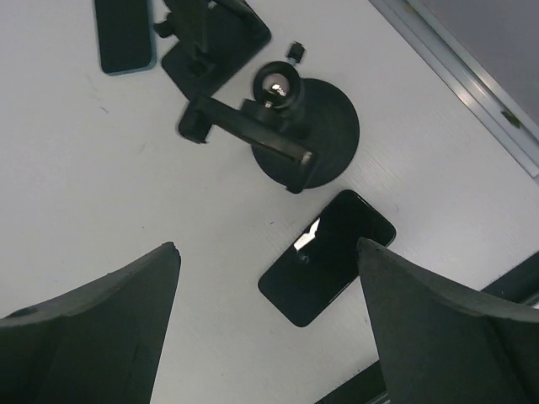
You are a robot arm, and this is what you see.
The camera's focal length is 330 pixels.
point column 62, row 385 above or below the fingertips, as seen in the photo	below
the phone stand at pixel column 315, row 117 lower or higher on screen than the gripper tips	higher
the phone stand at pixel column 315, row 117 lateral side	right
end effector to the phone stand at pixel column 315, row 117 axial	19 centimetres
